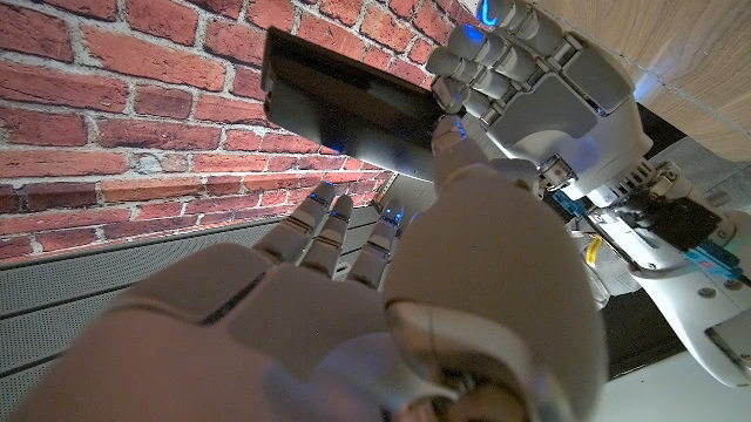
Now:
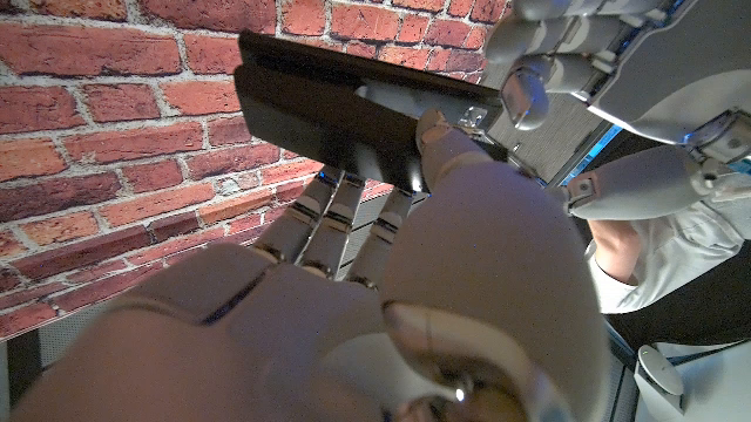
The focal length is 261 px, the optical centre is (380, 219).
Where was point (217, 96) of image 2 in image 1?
[155, 61]
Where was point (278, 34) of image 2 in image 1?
[241, 20]
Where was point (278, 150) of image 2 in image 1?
[219, 137]
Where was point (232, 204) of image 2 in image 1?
[149, 185]
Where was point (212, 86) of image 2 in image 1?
[152, 48]
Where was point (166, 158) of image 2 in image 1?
[69, 112]
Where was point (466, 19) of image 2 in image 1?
[423, 67]
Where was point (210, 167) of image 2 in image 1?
[128, 136]
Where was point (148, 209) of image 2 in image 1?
[25, 167]
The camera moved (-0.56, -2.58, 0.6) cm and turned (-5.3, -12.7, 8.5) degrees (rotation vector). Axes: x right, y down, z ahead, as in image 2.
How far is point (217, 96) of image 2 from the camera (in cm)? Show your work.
Same point in image 1: (155, 61)
Lens distortion: small, but non-square pixels can throw off triangulation
Estimated depth ≈ 47.5 cm
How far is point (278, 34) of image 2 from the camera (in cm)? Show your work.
Same point in image 1: (241, 20)
Lens distortion: small, but non-square pixels can throw off triangulation
Estimated depth ≈ 47.0 cm
